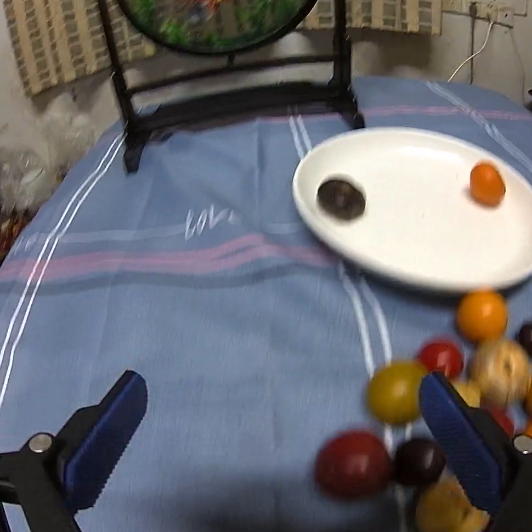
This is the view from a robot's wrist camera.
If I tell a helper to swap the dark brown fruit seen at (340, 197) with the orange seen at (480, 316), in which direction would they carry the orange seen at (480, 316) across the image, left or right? left
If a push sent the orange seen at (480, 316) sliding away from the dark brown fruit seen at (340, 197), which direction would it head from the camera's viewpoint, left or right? right
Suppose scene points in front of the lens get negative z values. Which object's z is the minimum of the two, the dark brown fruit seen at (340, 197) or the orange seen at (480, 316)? the dark brown fruit
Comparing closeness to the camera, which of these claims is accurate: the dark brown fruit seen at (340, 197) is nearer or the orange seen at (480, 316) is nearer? the orange is nearer
